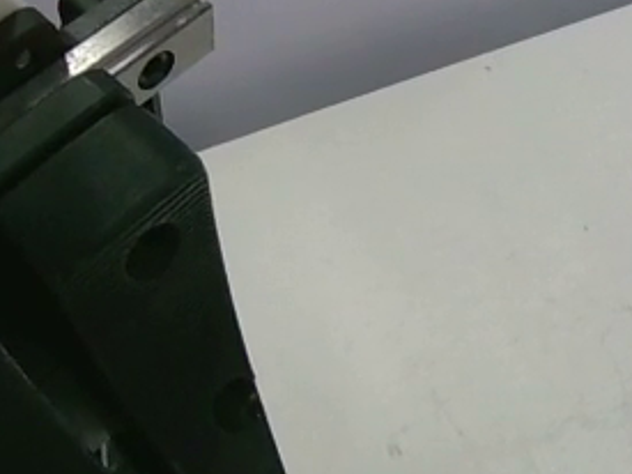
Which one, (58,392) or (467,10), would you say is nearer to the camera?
(58,392)

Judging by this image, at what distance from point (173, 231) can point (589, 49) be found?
570mm

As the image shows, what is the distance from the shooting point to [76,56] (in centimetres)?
10.9

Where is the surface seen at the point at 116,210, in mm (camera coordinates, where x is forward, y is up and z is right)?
(99, 3, -21)

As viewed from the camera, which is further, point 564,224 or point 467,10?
point 467,10

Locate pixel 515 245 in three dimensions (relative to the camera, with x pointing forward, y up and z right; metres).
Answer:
(0.524, -0.005, 0.116)

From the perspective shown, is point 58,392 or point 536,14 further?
point 536,14

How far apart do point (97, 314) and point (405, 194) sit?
0.483 meters

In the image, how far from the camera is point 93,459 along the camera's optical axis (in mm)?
110

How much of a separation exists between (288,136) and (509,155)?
161mm

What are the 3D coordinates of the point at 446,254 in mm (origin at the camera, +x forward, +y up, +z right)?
(534, -11, 77)

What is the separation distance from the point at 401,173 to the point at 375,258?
0.237ft

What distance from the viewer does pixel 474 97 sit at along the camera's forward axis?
0.623 m

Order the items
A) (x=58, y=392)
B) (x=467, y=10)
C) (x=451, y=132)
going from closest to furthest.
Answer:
(x=58, y=392) < (x=451, y=132) < (x=467, y=10)

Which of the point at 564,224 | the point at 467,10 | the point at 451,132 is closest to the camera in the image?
the point at 564,224

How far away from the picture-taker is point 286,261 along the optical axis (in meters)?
0.569

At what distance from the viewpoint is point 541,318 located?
1.585ft

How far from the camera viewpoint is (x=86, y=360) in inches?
4.20

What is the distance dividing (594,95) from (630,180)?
0.083 metres

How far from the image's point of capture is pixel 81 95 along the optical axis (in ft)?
0.331

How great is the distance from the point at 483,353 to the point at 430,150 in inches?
6.67

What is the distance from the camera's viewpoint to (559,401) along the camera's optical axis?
445 millimetres

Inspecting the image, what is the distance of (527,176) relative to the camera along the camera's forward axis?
0.558 meters
